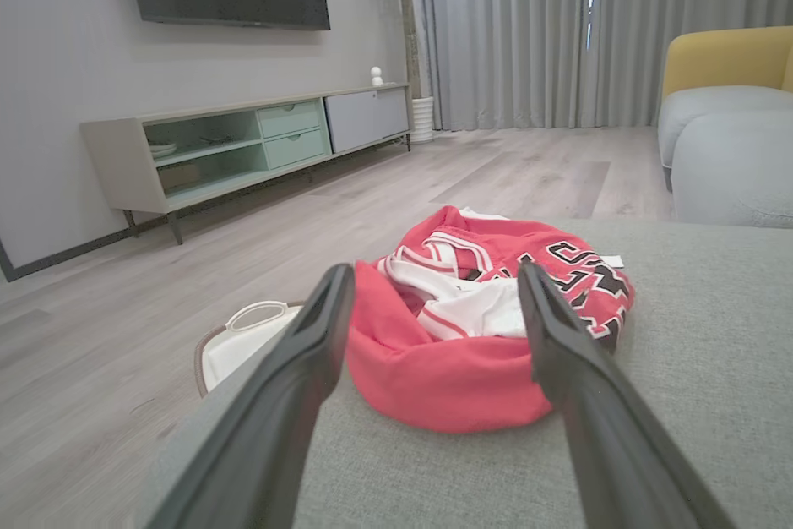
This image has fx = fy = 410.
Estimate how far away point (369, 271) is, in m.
0.320
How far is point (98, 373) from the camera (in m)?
0.931
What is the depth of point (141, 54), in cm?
174.2
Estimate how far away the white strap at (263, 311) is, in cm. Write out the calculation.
Actual size ≈ 11.9 cm
Edge pixels: (225, 326), (285, 303)
Size in pixels = √((285 - 225)² + (326 - 303)²) = 64 px
Depth = focal length × actual size / size in pixels = 410 × 11.9 / 64 = 76.2 cm
